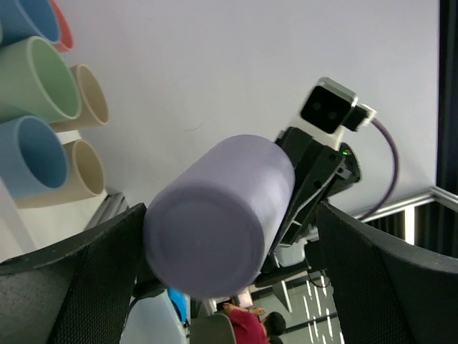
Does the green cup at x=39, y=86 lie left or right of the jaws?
Left

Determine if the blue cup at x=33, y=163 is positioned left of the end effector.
Yep

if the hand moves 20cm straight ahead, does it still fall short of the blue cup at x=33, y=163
Nope

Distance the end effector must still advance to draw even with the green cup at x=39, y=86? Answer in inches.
5.9in

